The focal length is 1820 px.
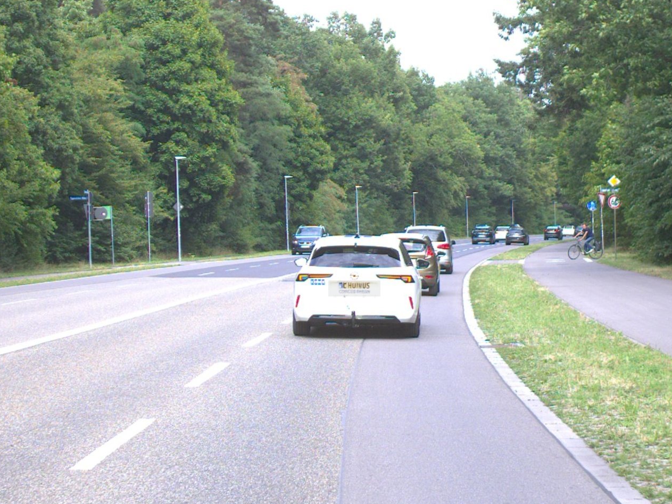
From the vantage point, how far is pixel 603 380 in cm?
1800

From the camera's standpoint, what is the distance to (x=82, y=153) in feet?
247

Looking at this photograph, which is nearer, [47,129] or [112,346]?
[112,346]

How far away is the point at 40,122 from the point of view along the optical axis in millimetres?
69371

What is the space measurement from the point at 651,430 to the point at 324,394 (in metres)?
3.86

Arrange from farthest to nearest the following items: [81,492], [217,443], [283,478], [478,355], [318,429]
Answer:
[478,355] → [318,429] → [217,443] → [283,478] → [81,492]

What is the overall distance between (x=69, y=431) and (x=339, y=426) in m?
2.05

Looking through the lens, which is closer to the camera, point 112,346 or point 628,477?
point 628,477

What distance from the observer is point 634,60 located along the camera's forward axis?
5728 centimetres

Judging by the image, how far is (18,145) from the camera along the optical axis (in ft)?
205

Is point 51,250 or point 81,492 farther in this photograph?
point 51,250

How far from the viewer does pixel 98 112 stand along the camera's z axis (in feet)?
260

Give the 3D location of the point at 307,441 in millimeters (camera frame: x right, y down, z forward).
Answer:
(-202, 1338, 12920)

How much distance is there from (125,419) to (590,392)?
470cm

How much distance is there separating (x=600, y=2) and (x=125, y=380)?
38.2 meters

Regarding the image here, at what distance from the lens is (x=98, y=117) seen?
78088 millimetres

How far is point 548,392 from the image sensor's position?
56.1 feet

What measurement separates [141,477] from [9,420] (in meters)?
3.51

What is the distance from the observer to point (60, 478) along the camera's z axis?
10.8 meters

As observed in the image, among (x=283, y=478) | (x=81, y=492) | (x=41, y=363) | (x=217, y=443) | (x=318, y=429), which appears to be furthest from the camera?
(x=41, y=363)

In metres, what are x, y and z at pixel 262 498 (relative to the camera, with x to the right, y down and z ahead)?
(-0.41, 1.36, 10.17)

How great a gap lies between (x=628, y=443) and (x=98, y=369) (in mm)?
7821

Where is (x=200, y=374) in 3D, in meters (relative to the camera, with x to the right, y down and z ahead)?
(-1.39, 1.25, 18.72)
